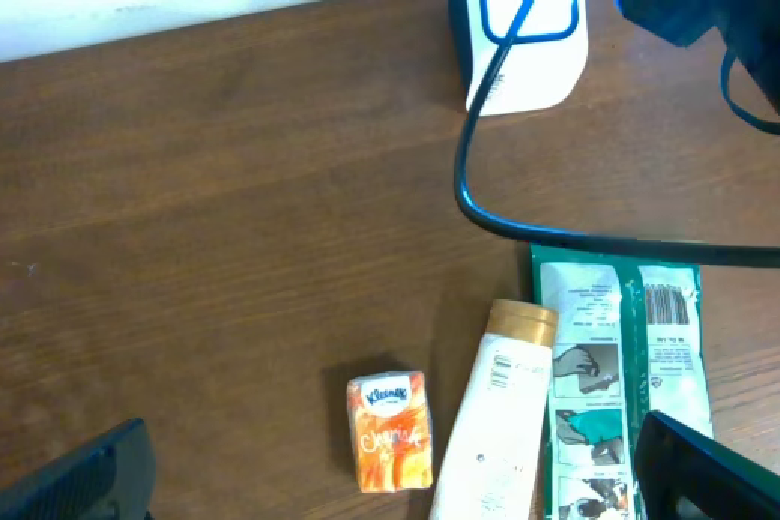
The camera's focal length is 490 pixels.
(1) Would nudging the barcode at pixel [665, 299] a little to the right in the camera's view make the gap between the barcode and the gripper smaller or larger?
Options: larger | smaller
Solution: larger
(2) If someone looks at this photo as it is, which side, right or left, should they search for the barcode?
Options: left | right
Solution: right
